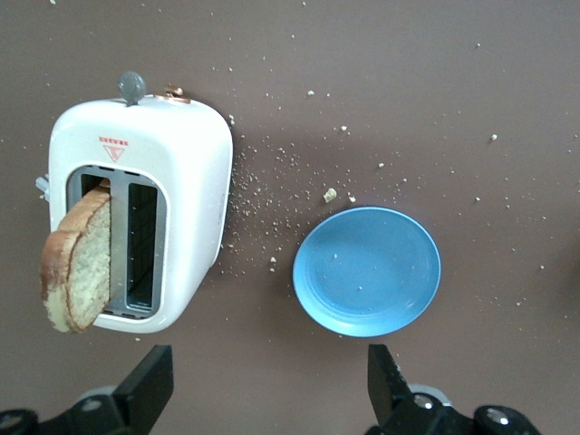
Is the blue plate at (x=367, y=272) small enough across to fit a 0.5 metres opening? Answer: Yep.
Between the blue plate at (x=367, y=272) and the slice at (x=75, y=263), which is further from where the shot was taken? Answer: The blue plate.
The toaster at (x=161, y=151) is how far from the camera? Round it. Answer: ~0.28 metres.
